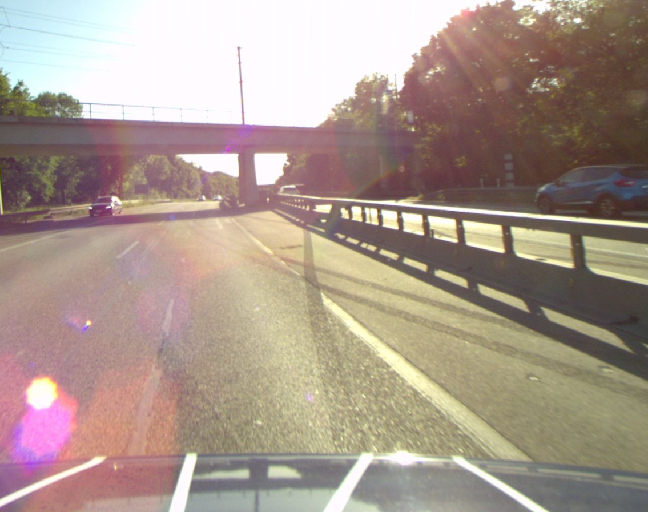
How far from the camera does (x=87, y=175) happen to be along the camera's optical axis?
7071 cm

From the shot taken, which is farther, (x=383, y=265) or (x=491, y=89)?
(x=491, y=89)

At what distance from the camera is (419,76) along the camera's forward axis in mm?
50636

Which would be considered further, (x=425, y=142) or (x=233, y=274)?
(x=425, y=142)

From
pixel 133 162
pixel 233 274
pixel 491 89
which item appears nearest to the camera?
pixel 233 274

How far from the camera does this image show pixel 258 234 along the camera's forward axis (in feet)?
59.5

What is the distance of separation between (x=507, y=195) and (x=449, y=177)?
86.4ft

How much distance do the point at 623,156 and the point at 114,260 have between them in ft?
135

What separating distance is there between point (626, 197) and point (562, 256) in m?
7.82

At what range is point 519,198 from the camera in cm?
3008

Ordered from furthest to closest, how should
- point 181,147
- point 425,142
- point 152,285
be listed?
point 425,142, point 181,147, point 152,285

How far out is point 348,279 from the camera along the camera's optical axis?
30.2ft

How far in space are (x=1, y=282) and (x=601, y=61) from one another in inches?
1731

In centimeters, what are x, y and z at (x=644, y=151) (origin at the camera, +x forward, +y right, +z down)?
(4232, 2120, -762)

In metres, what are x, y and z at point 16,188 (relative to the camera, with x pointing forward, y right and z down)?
(45.19, -30.09, -6.34)

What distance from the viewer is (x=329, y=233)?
16580 millimetres

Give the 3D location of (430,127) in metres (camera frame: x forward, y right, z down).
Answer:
(53.94, 9.70, -12.78)

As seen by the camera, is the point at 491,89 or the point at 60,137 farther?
the point at 491,89

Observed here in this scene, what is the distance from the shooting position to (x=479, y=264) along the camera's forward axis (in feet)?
27.0

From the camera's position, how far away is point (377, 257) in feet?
36.7

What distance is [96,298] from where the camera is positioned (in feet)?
25.5

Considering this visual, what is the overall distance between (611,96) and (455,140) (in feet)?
39.5

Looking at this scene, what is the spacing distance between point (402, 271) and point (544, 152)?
4064cm
